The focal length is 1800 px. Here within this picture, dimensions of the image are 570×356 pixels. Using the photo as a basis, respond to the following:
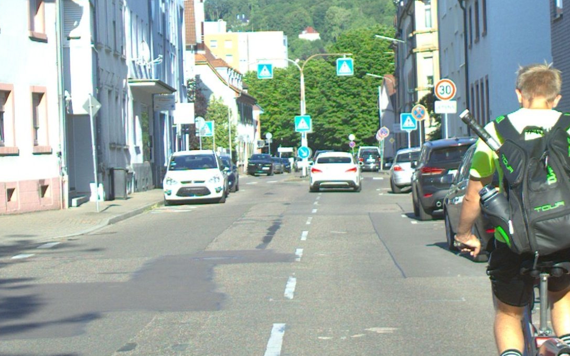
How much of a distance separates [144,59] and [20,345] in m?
51.8

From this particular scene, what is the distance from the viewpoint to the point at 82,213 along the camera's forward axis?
43057 mm

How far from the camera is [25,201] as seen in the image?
44.0 m

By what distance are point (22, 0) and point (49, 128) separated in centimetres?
367

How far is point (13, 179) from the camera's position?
43362mm

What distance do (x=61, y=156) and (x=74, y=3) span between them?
14.3ft

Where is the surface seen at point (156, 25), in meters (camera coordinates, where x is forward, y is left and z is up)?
(70.49, 5.05, 5.94)

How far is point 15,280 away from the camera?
22.6 meters

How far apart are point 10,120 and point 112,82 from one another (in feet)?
30.4

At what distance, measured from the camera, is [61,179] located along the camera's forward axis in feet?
153

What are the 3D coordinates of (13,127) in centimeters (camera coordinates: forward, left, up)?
(4359, 663, 122)

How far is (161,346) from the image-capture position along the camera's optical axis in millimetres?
13993

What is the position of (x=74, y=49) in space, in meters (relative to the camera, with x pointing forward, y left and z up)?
(48.38, 5.69, 3.46)

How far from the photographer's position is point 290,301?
1825cm

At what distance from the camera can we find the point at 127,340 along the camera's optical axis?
47.7ft

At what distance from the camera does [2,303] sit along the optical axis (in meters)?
18.8
